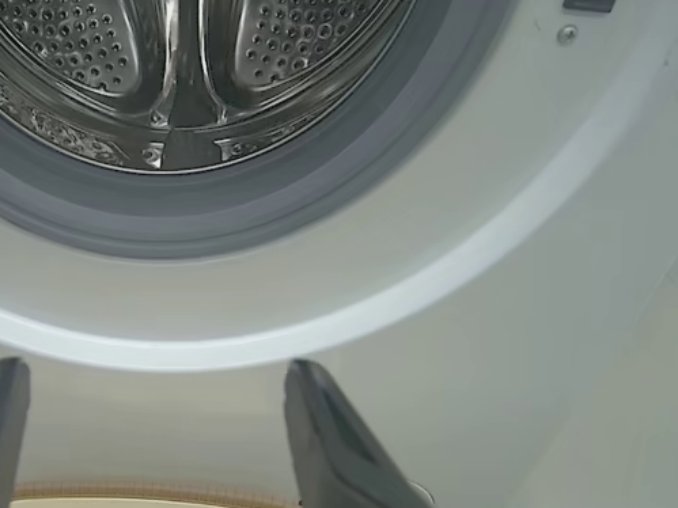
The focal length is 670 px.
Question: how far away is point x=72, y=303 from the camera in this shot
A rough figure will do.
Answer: 15 in

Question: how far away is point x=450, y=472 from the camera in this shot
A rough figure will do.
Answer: 20 in

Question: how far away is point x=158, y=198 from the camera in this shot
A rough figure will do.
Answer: 15 in

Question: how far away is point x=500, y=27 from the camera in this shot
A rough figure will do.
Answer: 13 in

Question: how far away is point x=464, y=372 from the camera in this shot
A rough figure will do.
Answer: 17 in

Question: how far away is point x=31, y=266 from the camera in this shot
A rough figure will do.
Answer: 15 in

